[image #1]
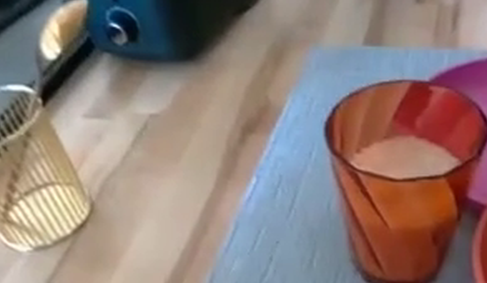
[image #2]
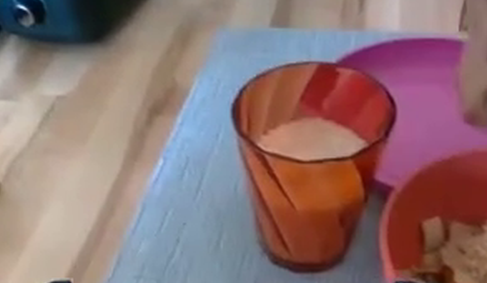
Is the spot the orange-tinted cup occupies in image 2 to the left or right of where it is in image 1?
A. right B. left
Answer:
B
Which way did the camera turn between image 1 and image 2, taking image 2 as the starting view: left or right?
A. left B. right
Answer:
A
